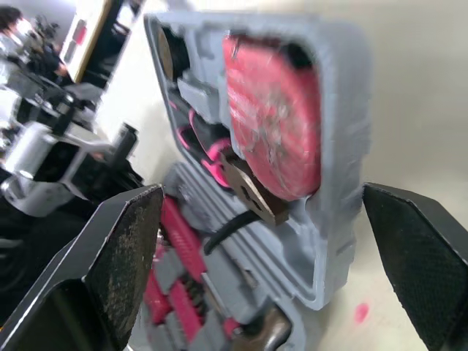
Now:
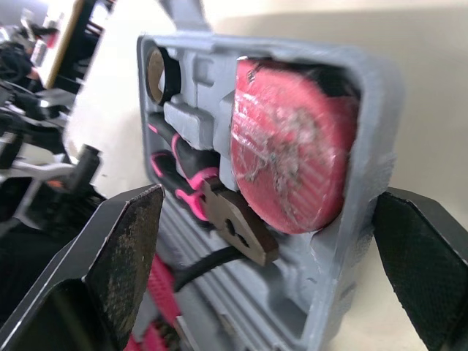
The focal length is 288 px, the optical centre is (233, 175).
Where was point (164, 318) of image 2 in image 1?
[190, 274]
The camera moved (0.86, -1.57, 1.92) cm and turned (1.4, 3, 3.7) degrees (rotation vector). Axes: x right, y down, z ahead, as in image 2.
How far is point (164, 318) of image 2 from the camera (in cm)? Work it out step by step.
In image 1: (190, 274)
Lens distortion: small
Corrected for the turn = (190, 274) rotated by (-1.4, -3, -3.7) degrees = (181, 286)
Shift in y = 286 - 318 = -32 px
Pixels from centre = 286 - 175 = 111 px
Depth = (focal length * move down - pixels from centre * move ahead) / shift = (288 * (-1.57) - 111 * 1.92) / (-32) = (-452.16 - 213.12) / (-32) = -665.28 / (-32) = 20.8 cm
